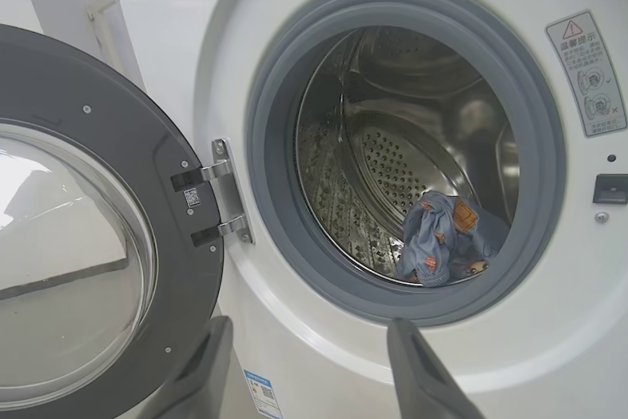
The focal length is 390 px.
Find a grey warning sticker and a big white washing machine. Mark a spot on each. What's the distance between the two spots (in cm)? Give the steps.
Grey warning sticker: at (574, 34), depth: about 23.9 cm
Big white washing machine: at (16, 234), depth: about 35.6 cm
Offset in the image plane: about 44.9 cm
Depth offset = 35.6 - 23.9 = 11.7 cm
Total distance = sqrt(offset in the image plane^2 + depth offset^2) = sqrt(44.9^2 + 11.7^2) = 46.4 cm
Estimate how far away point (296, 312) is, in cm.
53.2
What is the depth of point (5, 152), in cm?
33.8
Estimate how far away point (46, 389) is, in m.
0.438
